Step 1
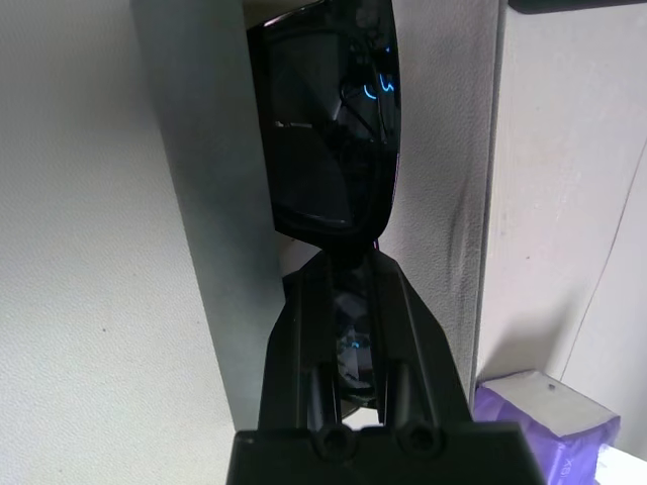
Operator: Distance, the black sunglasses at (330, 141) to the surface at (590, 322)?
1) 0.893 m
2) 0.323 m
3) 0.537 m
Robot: 2
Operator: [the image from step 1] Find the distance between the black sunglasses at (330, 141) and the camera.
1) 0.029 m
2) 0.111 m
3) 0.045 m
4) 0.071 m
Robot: 2
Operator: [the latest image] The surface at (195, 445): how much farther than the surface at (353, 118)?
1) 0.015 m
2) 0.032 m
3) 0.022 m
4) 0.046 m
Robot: 4
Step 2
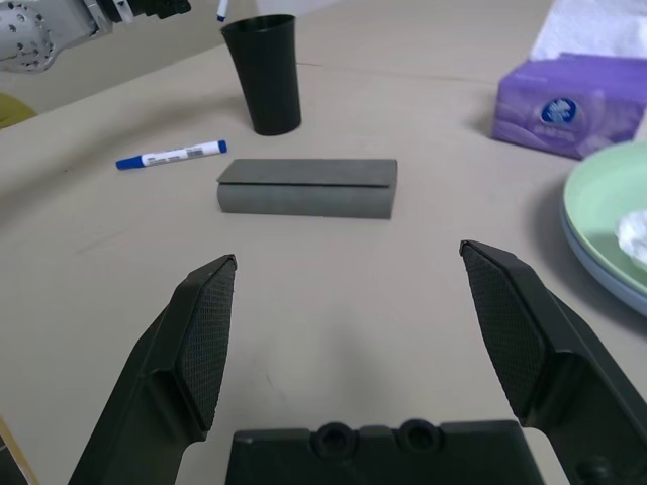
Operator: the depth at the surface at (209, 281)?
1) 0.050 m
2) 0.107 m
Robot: 2
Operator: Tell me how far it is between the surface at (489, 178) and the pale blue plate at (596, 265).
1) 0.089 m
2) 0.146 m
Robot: 2
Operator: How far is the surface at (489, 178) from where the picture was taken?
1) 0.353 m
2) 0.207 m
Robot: 1
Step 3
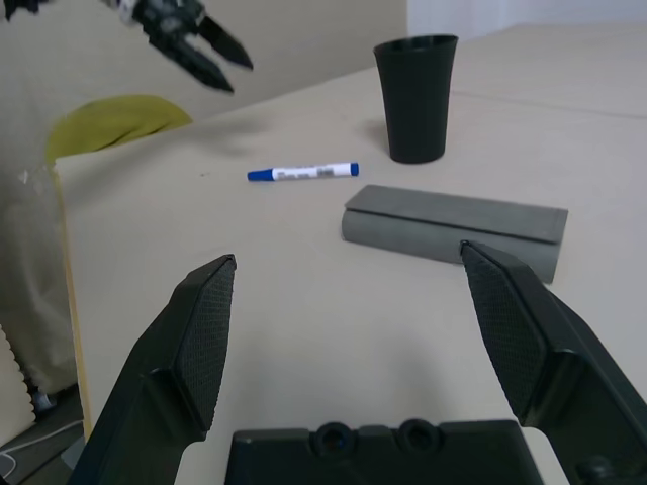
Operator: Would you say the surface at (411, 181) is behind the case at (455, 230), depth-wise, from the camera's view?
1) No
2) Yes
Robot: 2
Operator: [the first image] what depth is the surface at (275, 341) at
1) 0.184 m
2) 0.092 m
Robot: 2
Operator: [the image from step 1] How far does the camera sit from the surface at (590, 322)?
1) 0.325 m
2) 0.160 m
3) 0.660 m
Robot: 1
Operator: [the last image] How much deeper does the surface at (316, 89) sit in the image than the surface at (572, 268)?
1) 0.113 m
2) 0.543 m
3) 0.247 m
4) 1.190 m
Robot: 2
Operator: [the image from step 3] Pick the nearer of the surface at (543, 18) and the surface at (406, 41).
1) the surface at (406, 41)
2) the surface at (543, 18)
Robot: 1
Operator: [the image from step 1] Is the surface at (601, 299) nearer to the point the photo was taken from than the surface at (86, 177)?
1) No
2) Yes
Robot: 1
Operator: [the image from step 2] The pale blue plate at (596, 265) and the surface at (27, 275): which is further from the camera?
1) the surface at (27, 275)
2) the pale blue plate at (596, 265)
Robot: 1
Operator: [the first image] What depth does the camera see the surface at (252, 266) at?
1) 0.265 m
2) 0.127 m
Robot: 2
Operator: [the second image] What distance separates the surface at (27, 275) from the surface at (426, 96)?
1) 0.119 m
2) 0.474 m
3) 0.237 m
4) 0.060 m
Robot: 2
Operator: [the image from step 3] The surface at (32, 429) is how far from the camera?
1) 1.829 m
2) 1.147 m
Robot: 2
